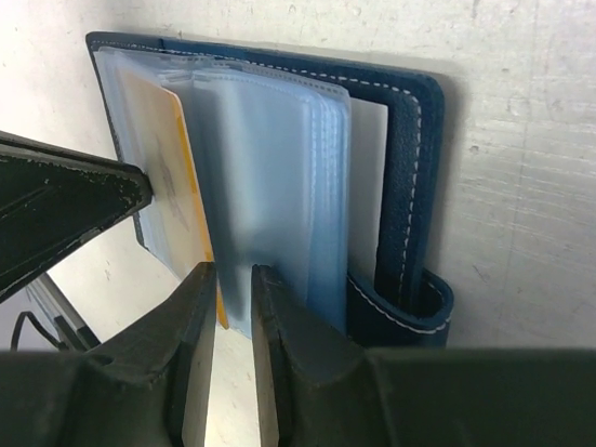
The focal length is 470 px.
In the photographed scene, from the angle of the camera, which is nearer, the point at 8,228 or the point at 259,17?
the point at 259,17

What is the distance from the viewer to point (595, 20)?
0.236 feet

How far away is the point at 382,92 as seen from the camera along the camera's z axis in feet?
0.319

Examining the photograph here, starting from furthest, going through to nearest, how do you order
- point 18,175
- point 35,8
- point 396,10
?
point 35,8 > point 18,175 > point 396,10

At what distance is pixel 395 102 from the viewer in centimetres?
9.6

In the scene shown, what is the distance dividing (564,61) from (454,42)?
18 millimetres

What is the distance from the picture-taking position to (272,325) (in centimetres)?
9.6

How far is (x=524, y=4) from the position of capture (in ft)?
0.255

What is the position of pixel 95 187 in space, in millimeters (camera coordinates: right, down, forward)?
(-76, -13, 168)

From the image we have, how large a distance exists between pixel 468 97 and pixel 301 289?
2.44 inches

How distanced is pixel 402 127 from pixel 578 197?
0.032m

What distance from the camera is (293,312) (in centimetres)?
10.1

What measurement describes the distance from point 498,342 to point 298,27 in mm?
84

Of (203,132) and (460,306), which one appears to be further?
(203,132)

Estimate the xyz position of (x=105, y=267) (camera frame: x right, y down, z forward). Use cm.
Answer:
(-13.5, 3.1, 31.6)

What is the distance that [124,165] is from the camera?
176mm

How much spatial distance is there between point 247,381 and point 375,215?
4.84 inches

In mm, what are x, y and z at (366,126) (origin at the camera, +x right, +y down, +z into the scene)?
(14, -21, 103)

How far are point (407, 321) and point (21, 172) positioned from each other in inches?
5.27

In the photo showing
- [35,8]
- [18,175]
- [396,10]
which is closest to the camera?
[396,10]

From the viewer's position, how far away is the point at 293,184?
114 millimetres

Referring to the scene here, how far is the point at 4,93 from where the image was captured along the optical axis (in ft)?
1.230
